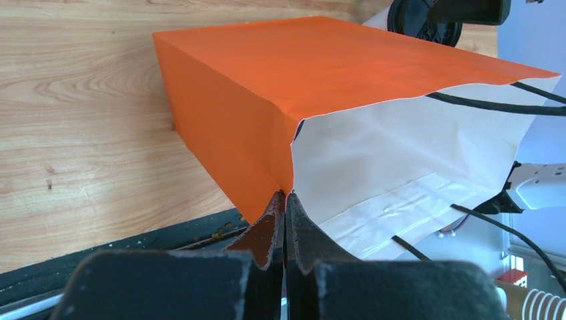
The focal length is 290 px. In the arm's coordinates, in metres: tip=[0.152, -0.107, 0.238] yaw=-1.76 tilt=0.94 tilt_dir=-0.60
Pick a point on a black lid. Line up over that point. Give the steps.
Black lid: at (409, 23)
Where the gripper would land: (193, 166)
Error right in the image ≈ 0.243 m
Error up in the image ≈ 0.185 m
Image right, in the arm's axes = (cos(yaw), sin(yaw)) = (cos(-1.76), sin(-1.76)) = (-0.188, -0.982)
Image up, in the arm's axes = (-sin(yaw), cos(yaw)) = (0.982, -0.188)
Move = error right · image right + error up · image up = 0.243 · (-0.188, -0.982) + 0.185 · (0.982, -0.188) = (0.136, -0.273) m
Target = tip + move = (0.152, -0.107) + (0.136, -0.273) = (0.288, -0.380) m
Length of the move = √(0.136² + (-0.273)²) = 0.305 m
Lined up before the move (within 0.02 m)? 0.305 ≥ 0.02, so no
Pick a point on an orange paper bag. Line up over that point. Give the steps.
Orange paper bag: at (333, 81)
Where the gripper would land: (193, 166)
Error right in the image ≈ 0.029 m
Error up in the image ≈ 0.063 m
Image right, in the arm's axes = (cos(yaw), sin(yaw)) = (cos(-1.76), sin(-1.76)) = (-0.188, -0.982)
Image up, in the arm's axes = (-sin(yaw), cos(yaw)) = (0.982, -0.188)
Move = error right · image right + error up · image up = 0.029 · (-0.188, -0.982) + 0.063 · (0.982, -0.188) = (0.056, -0.040) m
Target = tip + move = (0.152, -0.107) + (0.056, -0.040) = (0.208, -0.147) m
Length of the move = √(0.056² + (-0.040)²) = 0.069 m
Lined up before the move (within 0.02 m)? 0.069 ≥ 0.02, so no
